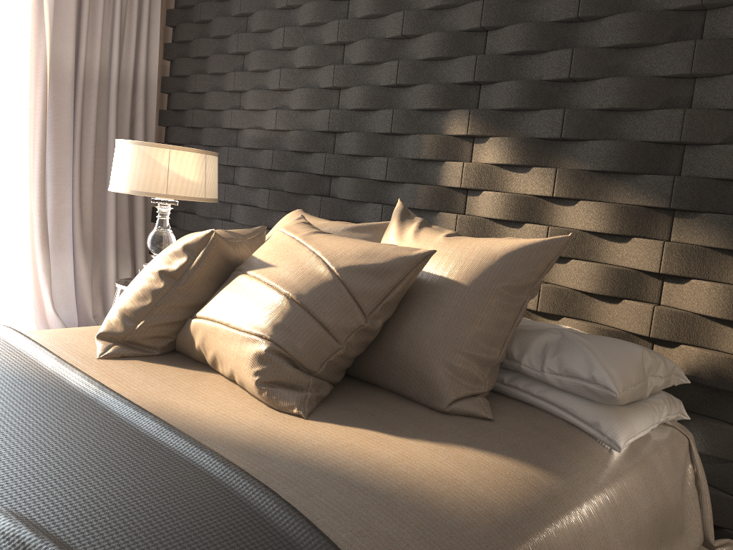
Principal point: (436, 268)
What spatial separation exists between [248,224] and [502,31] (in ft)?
5.55

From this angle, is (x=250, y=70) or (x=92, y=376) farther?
(x=250, y=70)

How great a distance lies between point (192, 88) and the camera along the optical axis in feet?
11.9

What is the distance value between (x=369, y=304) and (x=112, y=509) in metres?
0.75

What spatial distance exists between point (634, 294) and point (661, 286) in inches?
3.3

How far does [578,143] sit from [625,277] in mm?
485

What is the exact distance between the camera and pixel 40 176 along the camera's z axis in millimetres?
3350

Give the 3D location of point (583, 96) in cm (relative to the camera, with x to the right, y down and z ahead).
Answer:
(50, -58, 212)

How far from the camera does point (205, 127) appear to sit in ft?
11.6

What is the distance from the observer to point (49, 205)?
348 cm

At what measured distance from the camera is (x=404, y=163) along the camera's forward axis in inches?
103

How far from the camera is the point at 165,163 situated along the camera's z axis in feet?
8.78

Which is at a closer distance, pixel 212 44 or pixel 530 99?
pixel 530 99

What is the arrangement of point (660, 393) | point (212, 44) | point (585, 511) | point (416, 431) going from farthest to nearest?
point (212, 44), point (660, 393), point (416, 431), point (585, 511)

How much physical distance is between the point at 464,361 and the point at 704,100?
1076mm

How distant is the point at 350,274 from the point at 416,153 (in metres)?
1.12

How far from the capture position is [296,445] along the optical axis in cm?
125

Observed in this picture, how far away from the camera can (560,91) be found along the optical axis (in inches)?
85.4

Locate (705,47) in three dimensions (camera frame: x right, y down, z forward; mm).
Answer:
(787, -644, 1835)

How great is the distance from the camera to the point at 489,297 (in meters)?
1.61

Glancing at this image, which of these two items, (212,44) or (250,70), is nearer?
(250,70)

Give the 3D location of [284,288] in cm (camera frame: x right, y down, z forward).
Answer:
(-37, 5, 152)

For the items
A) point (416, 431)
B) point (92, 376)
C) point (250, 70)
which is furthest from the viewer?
point (250, 70)
